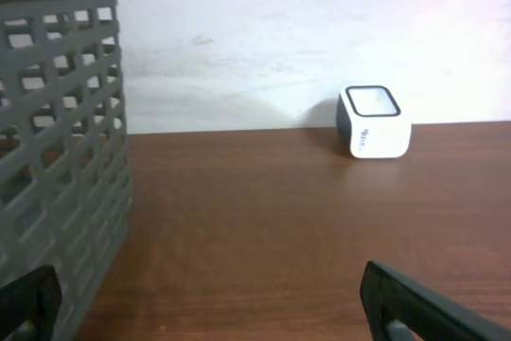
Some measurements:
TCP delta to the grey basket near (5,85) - 3.8 inches left, 1.8 inches up and 2.9 inches forward
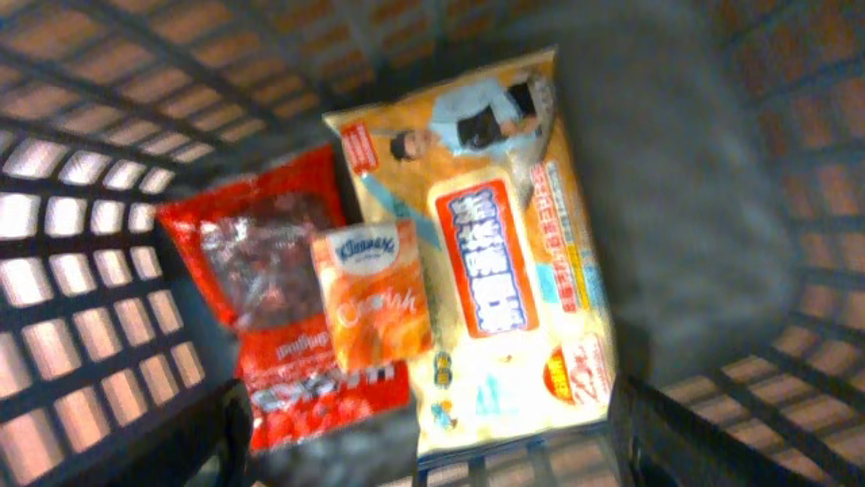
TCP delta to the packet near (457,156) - 0.5 inches right, 0.3 inches up and 7.0 inches forward
